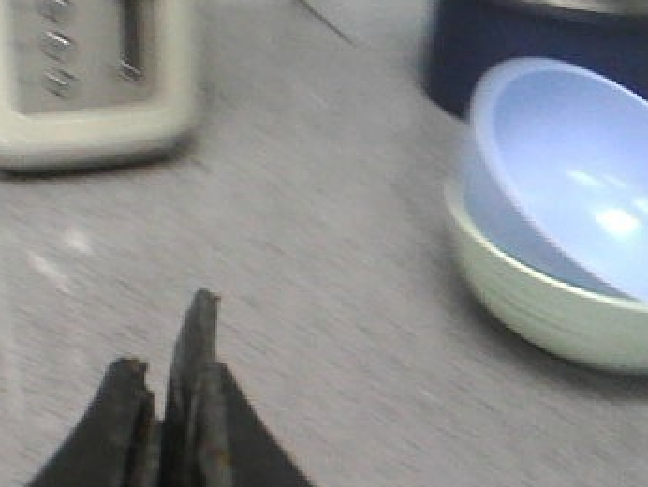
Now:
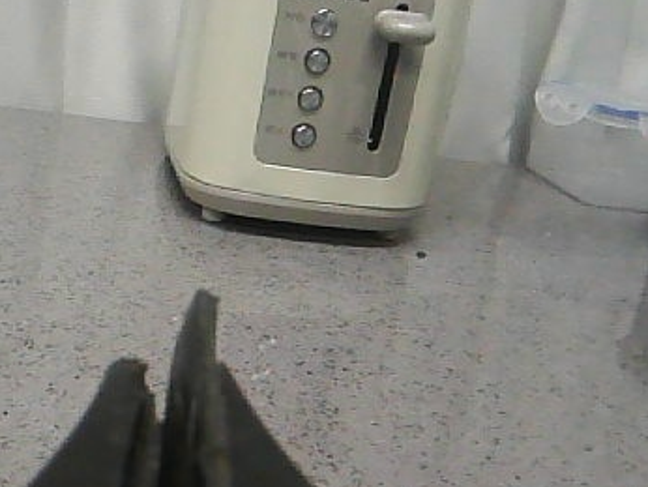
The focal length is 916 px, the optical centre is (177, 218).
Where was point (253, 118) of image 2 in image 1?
[4, 74]
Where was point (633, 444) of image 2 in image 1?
[382, 376]
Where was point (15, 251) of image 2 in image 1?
out of view
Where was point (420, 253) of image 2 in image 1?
[200, 164]
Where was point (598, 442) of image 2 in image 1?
[352, 383]
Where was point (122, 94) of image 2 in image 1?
out of view
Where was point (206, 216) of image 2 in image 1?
out of view
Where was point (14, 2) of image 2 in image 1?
out of view
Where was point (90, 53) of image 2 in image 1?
out of view
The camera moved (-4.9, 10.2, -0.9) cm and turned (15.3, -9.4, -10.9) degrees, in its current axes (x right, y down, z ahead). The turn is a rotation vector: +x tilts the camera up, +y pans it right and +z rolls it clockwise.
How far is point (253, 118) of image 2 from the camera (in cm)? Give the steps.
In image 1: (4, 74)
Lens distortion: small
Corrected for the turn = (4, 74) rotated by (-15.3, 9.4, 10.9) degrees = (164, 304)
Parallax in y = 304 - 118 = 186 px
Pixels from centre = 304 - 218 = 86 px
Depth = (focal length * move down - pixels from centre * move ahead) / parallax = (916 * 10.2 - 86 * (-0.9)) / 186 = (9343.2 - (-77.4)) / 186 = 9420.6 / 186 = 50.6 cm
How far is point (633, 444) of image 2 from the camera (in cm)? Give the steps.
In image 1: (382, 376)
Lens distortion: small
Corrected for the turn = (382, 376) rotated by (-15.3, 9.4, 10.9) degrees = (511, 721)
Parallax in y = 721 - 444 = 277 px
Pixels from centre = 721 - 218 = 503 px
Depth = (focal length * move down - pixels from centre * move ahead) / parallax = (916 * 10.2 - 503 * (-0.9)) / 277 = (9343.2 - (-452.7)) / 277 = 9795.9 / 277 = 35.4 cm
